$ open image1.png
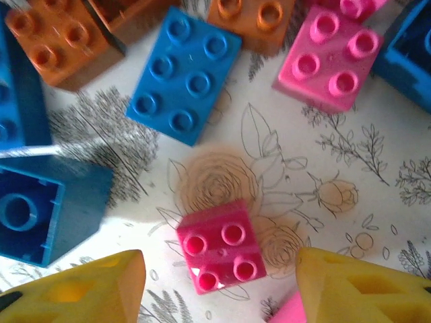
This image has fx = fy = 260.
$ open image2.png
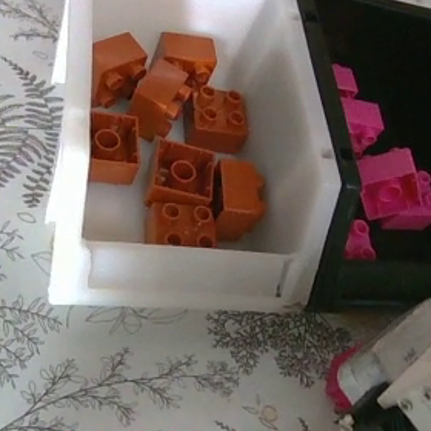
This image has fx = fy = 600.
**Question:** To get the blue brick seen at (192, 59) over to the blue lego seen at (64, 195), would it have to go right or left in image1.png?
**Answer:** left

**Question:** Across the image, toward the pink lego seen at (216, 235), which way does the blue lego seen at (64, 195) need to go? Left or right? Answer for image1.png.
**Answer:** right

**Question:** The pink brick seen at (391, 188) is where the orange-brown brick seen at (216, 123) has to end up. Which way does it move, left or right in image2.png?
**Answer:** right

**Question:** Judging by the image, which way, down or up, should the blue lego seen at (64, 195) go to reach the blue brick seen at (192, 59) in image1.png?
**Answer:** up

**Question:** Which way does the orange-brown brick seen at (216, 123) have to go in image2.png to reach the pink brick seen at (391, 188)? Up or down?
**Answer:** down

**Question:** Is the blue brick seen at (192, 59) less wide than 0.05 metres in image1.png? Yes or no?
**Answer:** yes

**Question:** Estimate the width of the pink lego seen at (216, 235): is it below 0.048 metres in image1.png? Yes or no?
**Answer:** yes

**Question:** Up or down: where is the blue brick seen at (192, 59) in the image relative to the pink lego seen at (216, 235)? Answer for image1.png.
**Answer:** up

